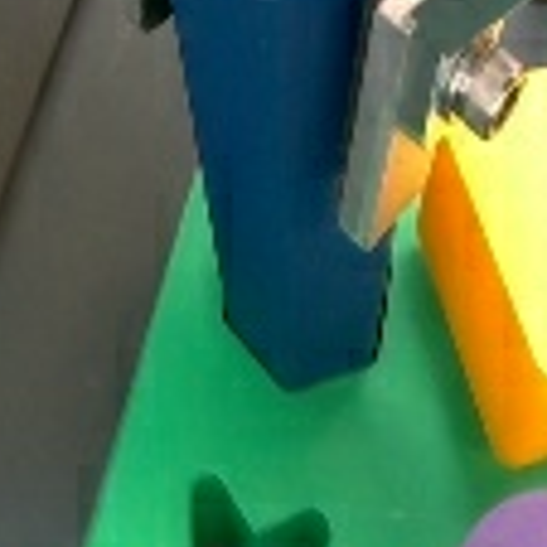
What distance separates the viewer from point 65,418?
0.891 ft

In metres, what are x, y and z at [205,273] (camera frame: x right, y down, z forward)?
(-0.022, 0.000, 0.242)

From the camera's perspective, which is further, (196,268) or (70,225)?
(70,225)

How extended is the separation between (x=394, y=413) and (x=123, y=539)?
0.081m

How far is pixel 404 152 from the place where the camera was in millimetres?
128

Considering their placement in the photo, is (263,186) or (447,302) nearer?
(263,186)

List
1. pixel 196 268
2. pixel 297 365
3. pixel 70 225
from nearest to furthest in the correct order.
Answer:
pixel 297 365
pixel 196 268
pixel 70 225

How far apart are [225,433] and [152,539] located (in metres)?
0.030

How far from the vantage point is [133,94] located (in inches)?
13.07

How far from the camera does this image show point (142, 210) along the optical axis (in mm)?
307

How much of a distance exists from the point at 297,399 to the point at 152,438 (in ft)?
0.143

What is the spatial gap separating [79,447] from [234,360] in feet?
0.239

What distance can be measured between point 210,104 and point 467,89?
0.058 meters

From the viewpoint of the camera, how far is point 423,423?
215mm

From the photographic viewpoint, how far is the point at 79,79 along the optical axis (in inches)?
13.17

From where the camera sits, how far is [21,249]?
30.0 centimetres

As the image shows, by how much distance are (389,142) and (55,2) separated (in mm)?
254

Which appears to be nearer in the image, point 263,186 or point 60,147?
point 263,186

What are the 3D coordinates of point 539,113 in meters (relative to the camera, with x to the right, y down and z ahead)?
(0.071, -0.032, 0.207)

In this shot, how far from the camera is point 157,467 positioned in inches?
8.61

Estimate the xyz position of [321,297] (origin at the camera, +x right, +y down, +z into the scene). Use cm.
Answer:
(1.1, 0.4, 18.7)

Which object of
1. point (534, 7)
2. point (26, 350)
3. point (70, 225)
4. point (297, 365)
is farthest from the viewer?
point (534, 7)

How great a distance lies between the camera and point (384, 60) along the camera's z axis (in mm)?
114
